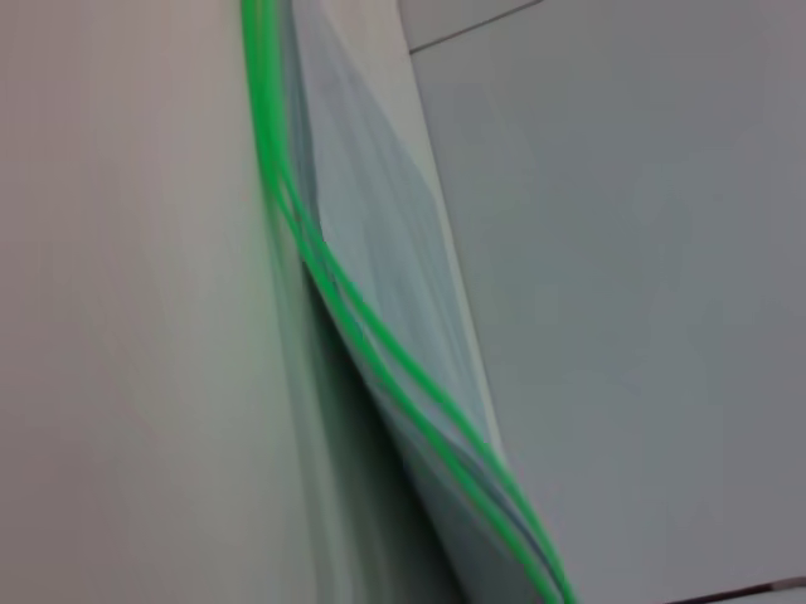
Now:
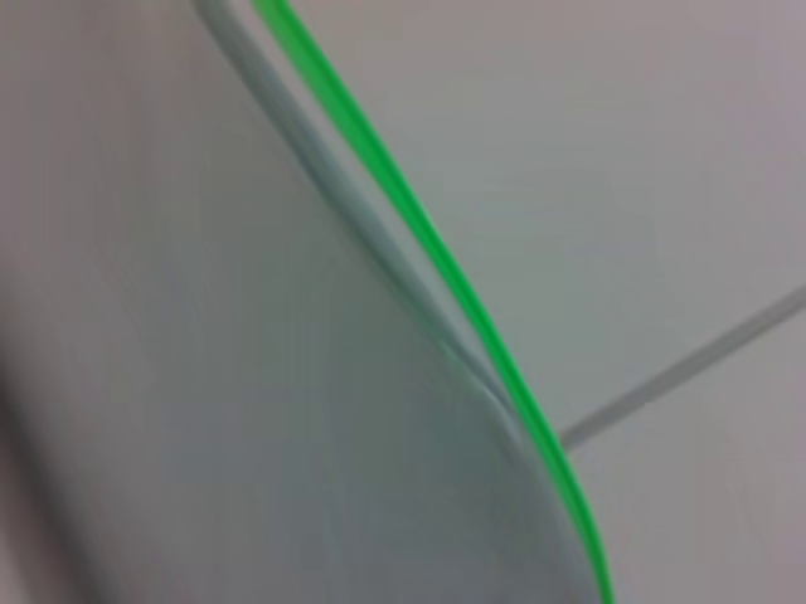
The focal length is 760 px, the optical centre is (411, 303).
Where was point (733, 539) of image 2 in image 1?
out of view
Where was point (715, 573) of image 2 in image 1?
out of view
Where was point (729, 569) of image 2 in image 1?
out of view
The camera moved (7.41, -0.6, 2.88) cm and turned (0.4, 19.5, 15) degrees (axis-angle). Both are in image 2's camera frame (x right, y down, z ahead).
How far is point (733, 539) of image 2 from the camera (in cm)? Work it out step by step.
Same point in image 1: out of view, so can't triangulate
Estimated depth ≈ 35.7 cm
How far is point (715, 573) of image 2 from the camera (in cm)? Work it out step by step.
Same point in image 1: out of view, so can't triangulate
Estimated depth ≈ 35.5 cm
